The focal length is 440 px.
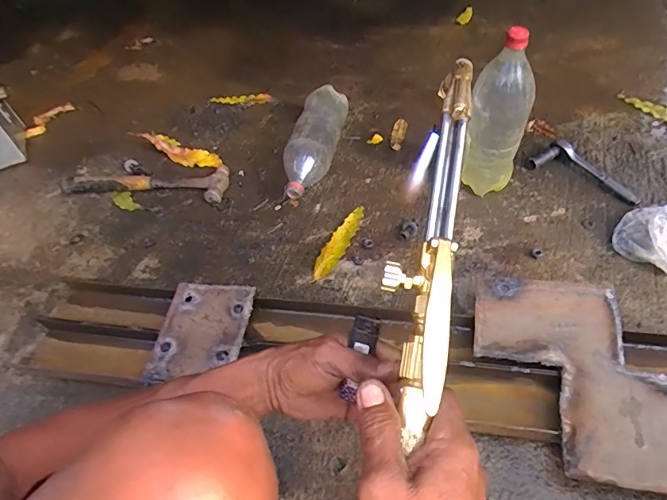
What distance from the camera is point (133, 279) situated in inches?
31.02

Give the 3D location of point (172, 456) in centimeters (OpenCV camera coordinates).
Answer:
(-8.3, 10.8, 23.9)

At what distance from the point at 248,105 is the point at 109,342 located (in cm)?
62.3

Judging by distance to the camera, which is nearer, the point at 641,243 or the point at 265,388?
the point at 265,388

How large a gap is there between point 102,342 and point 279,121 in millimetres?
574

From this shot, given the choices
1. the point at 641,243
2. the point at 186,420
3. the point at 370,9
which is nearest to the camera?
the point at 186,420

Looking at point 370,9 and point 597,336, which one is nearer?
point 597,336

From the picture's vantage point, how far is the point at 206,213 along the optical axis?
0.88 metres

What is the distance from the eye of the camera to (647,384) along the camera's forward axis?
1.698ft

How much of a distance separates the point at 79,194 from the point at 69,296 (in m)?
0.24

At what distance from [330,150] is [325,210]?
131 mm

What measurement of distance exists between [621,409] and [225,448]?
48.5 centimetres

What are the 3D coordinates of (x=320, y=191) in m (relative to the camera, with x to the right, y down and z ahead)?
(-0.024, -0.115, 0.880)

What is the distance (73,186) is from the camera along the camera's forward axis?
2.977 ft

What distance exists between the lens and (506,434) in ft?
1.80

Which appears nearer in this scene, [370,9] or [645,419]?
[645,419]

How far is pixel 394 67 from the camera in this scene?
3.419 ft

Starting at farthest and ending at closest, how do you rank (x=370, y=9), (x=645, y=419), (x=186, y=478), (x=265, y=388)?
(x=370, y=9)
(x=645, y=419)
(x=265, y=388)
(x=186, y=478)

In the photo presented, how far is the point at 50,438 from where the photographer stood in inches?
14.24

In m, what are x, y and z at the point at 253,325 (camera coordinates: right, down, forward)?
(-0.123, 0.119, 0.706)

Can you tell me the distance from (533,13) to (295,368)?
1189 mm

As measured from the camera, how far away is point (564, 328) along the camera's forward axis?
580 mm

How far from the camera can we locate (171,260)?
0.82 m
